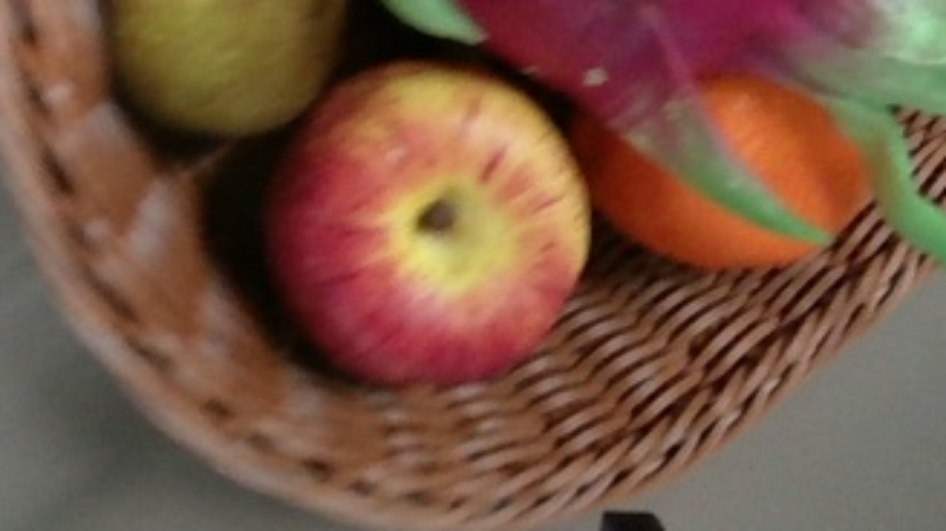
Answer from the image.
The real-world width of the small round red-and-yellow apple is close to 6.8 cm.
